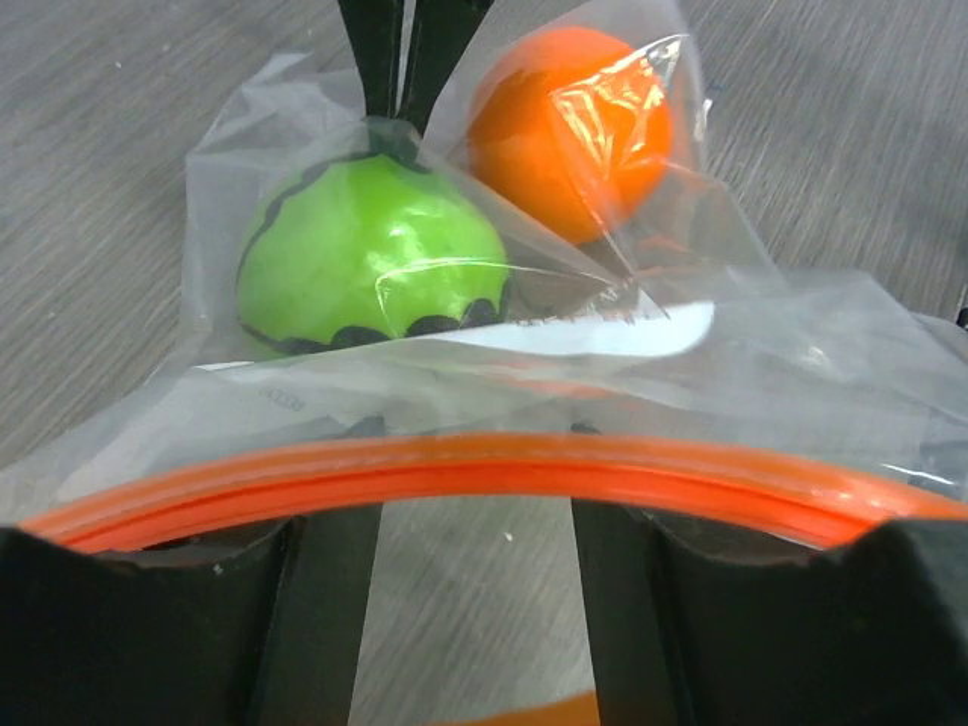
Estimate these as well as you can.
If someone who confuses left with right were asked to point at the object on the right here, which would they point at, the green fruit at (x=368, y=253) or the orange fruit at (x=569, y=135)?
the green fruit
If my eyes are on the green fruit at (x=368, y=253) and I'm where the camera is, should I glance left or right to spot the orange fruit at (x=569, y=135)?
right
